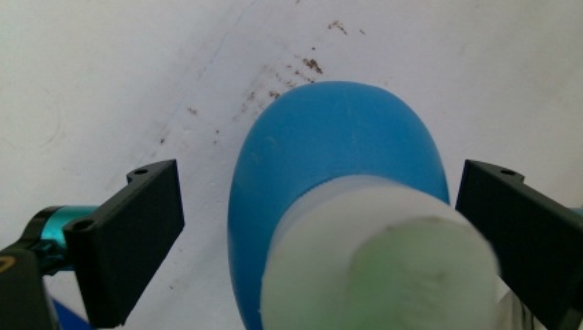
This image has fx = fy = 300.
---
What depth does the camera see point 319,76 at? ~22 cm
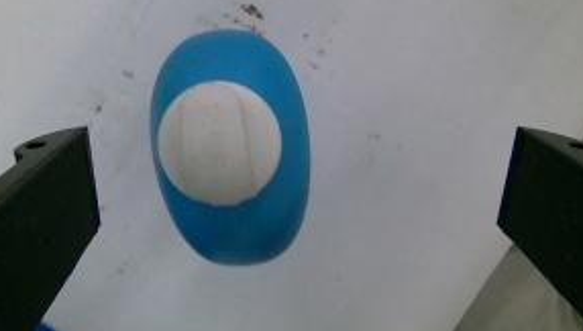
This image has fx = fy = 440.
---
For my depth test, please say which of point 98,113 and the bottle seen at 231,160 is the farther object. Point 98,113
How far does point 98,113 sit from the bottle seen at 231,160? ~22 cm
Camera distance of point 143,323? ~32 cm
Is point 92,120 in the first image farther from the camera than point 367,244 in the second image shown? No
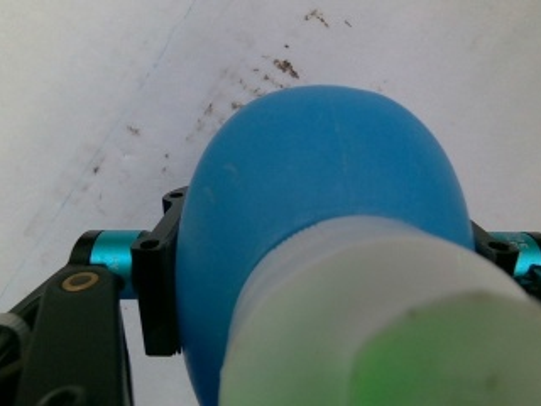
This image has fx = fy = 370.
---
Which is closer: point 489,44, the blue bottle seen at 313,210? The blue bottle seen at 313,210
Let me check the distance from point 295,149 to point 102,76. ~16 cm
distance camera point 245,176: ~9 cm
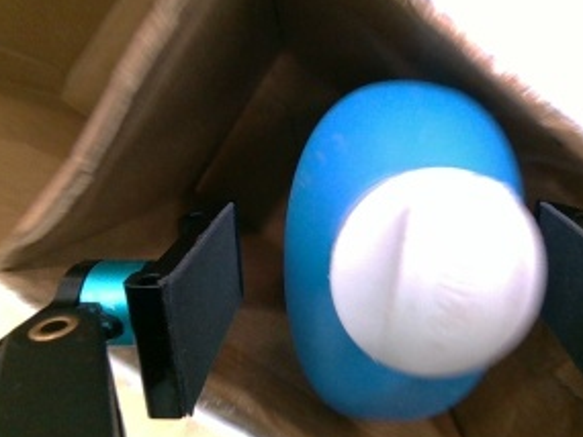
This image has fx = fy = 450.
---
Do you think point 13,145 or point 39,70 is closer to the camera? Point 13,145
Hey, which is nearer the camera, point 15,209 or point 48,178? Point 15,209
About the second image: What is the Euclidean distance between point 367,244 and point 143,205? ~16 cm
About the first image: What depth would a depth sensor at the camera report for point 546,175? ~23 cm
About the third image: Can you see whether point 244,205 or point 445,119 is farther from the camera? Point 445,119
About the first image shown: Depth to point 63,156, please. ~22 cm
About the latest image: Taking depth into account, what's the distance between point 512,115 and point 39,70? ~23 cm
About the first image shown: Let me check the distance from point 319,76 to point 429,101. ~9 cm
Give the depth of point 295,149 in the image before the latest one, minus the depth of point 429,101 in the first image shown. -13 cm
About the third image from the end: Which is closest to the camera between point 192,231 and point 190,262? Point 192,231
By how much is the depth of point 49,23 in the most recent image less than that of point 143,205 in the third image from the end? 8 cm
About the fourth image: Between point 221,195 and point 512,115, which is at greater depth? Point 221,195
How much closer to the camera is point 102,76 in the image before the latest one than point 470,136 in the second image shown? 10 cm
